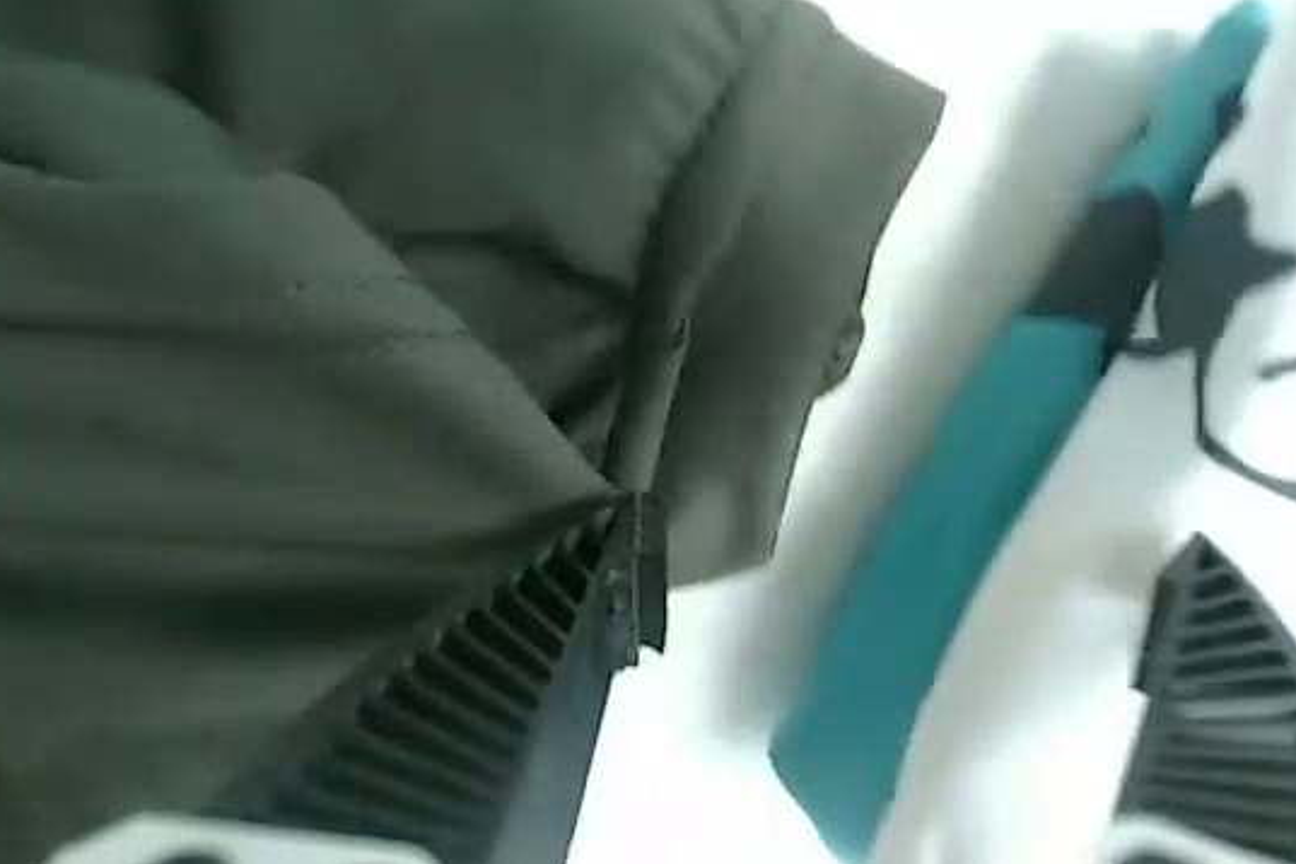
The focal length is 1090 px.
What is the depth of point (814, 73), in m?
0.139
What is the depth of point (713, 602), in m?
0.165
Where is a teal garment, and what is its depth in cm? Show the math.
Pixel: (838, 749)
Edges: (809, 813), (1188, 56)
Span in pixels = sqrt((1188 - 809)^2 + (813 - 56)^2) = 847 px
True span: about 11.9 cm
Distance from the camera = focal length * true span / span in pixels = 1090 * 11.9 / 847 = 15.3 cm
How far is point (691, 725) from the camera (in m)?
0.167
